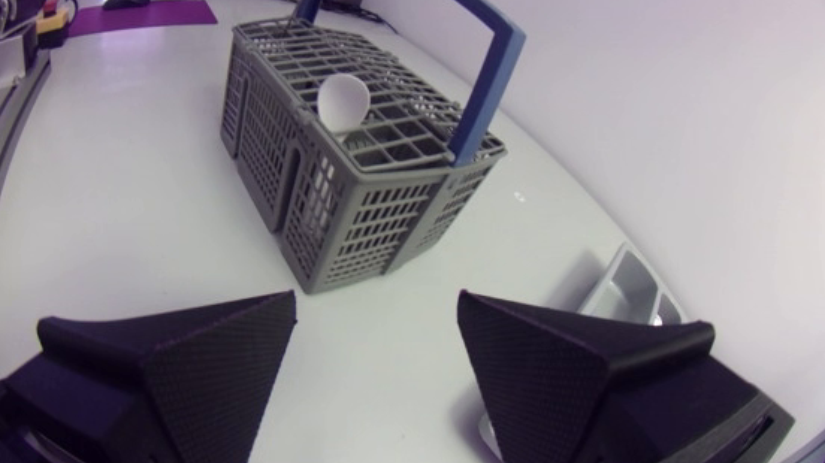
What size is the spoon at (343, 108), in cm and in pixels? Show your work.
Physical size ≈ 3.1 cm
Endpoints: (343, 73), (343, 132)
Size in the image = 132 - 73 = 59 px
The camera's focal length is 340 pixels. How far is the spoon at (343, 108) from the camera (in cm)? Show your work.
Distance from the camera = focal length × physical size / size in the image = 340 × 3.1 / 59 = 17.9 cm
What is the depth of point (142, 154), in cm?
26.4
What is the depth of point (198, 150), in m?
0.297
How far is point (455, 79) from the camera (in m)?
0.783
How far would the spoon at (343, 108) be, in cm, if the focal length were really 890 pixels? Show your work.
Distance from the camera = focal length × physical size / size in the image = 890 × 3.1 / 59 = 46.8 cm
